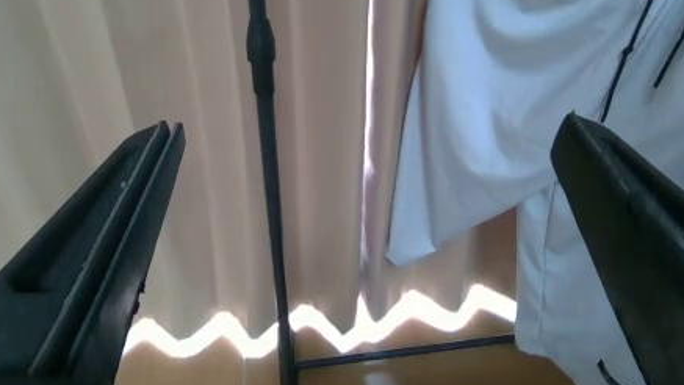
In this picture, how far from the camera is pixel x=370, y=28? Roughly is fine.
82 centimetres

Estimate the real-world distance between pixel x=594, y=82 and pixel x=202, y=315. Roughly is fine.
101 centimetres

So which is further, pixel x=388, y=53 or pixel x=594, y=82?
pixel x=388, y=53

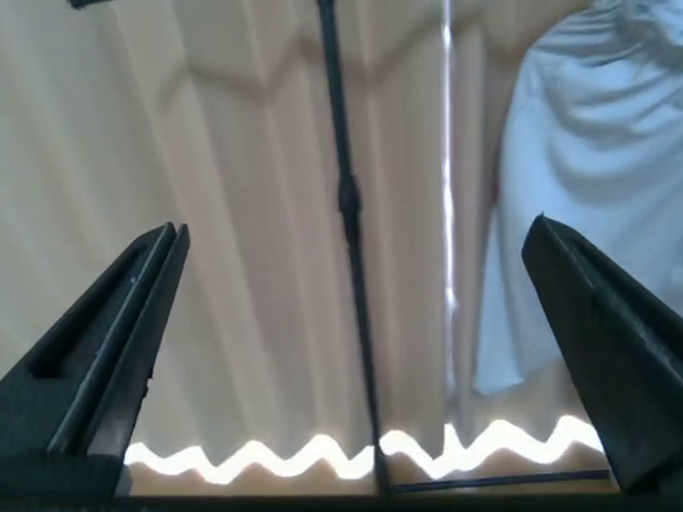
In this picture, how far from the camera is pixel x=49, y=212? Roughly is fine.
90 centimetres

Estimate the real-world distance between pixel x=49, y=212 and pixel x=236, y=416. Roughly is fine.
71 centimetres

